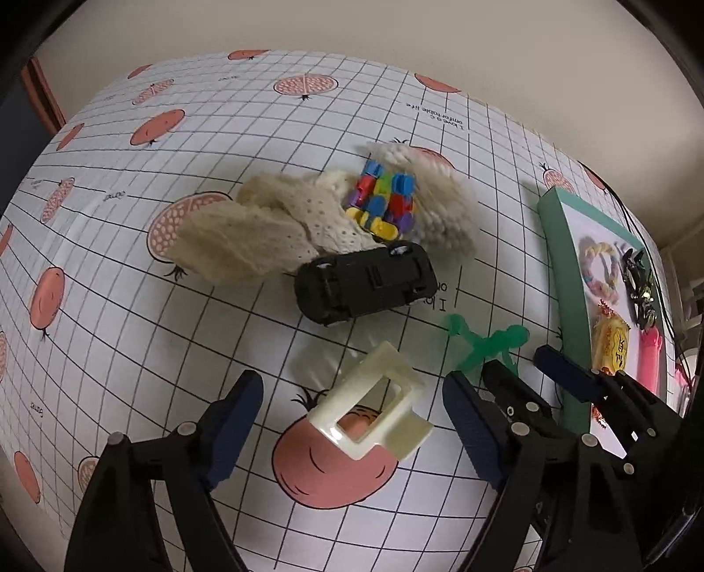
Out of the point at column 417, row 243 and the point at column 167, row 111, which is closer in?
Measured from the camera, the closer of the point at column 417, row 243 and the point at column 167, row 111 is the point at column 417, row 243.
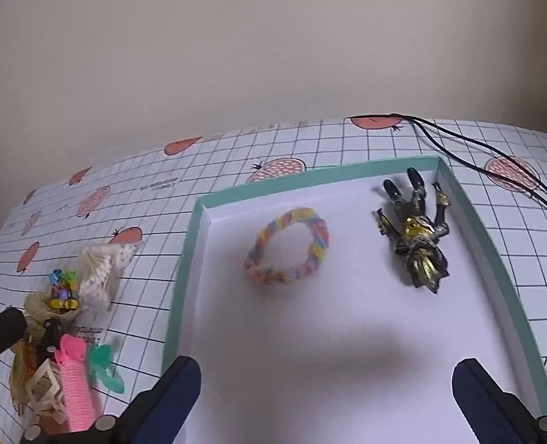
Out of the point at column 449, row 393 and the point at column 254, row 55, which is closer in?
Measured from the camera, the closer of the point at column 449, row 393 and the point at column 254, row 55 is the point at column 449, row 393.
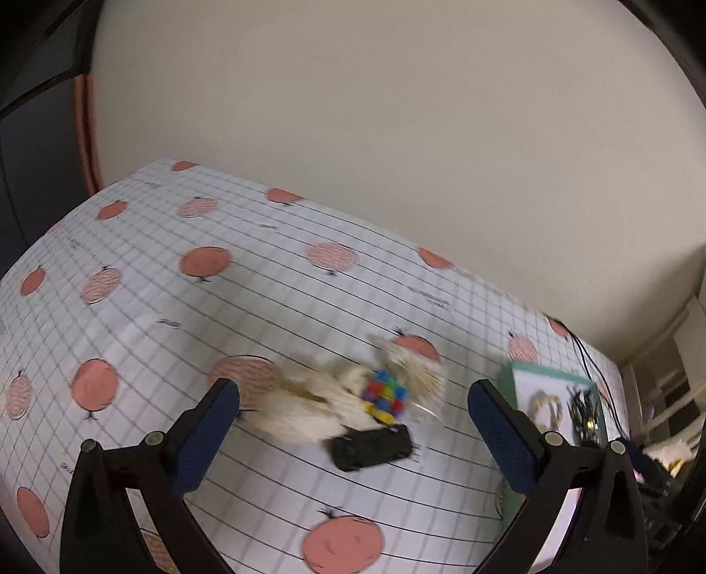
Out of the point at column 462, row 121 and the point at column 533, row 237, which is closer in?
Measured from the camera, the closer of the point at column 462, row 121 and the point at column 533, row 237 is the point at column 462, row 121.
